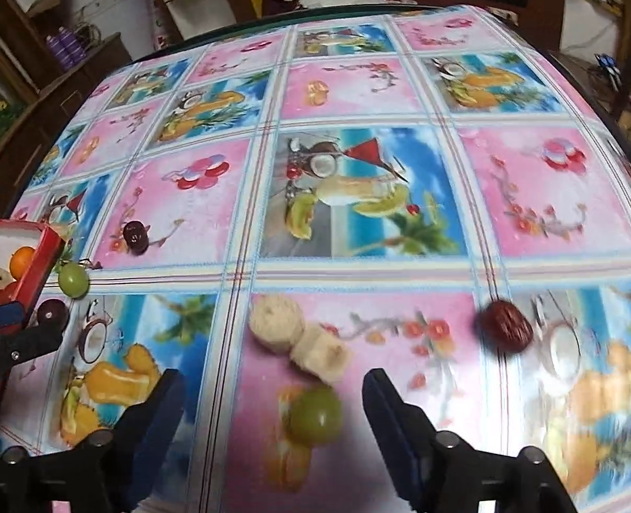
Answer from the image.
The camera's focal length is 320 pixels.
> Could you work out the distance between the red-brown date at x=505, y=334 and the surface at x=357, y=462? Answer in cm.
They're about 9.2 centimeters apart.
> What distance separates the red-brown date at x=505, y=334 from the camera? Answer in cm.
Somewhere near 13.1 centimeters.
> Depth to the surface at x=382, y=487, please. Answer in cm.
11.7 centimeters from the camera.
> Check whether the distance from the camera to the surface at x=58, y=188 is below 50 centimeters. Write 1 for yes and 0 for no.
1
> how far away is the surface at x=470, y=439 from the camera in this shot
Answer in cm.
Approximately 12.2 centimeters.
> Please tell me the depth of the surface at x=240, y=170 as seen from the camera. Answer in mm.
Looks like 239 millimeters.
